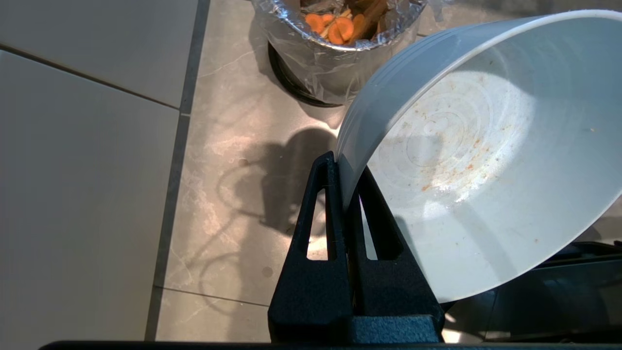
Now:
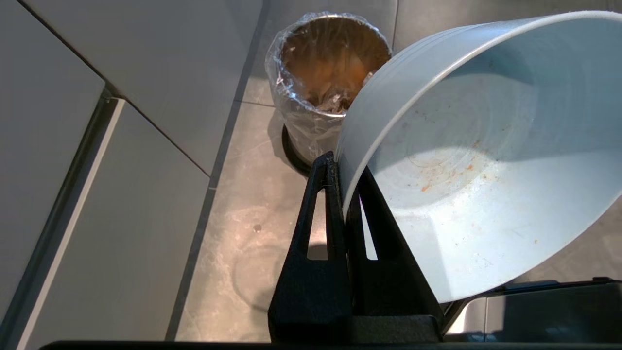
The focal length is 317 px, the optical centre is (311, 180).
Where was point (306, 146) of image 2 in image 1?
[301, 76]
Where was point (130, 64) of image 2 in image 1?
out of view
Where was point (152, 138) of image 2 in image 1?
[78, 93]
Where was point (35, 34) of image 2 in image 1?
out of view
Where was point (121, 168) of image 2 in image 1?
[36, 154]
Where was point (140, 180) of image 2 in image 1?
[75, 155]
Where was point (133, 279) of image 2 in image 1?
[99, 262]
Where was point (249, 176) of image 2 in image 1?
[229, 99]
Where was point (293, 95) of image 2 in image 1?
[284, 14]
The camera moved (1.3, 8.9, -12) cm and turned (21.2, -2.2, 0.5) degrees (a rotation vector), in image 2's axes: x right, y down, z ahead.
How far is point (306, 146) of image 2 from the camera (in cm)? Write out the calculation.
Match in image 1: (301, 76)
Lens distortion: small
With the camera's turn undone = (301, 76) rotated by (-21.2, 2.2, -0.5) degrees = (313, 197)
Disparity in y = 197 - 146 = 51 px
Pixels from centre = 197 - 180 = 17 px
Depth = (focal length * move down - pixels from centre * move ahead) / disparity = (317 * 8.9 - 17 * (-12)) / 51 = (2821.3 - (-204)) / 51 = 3025.3 / 51 = 59.3 cm
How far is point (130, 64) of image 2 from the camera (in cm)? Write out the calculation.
Match in image 1: out of view, so can't triangulate
Depth by eye ≈ 35.5 cm
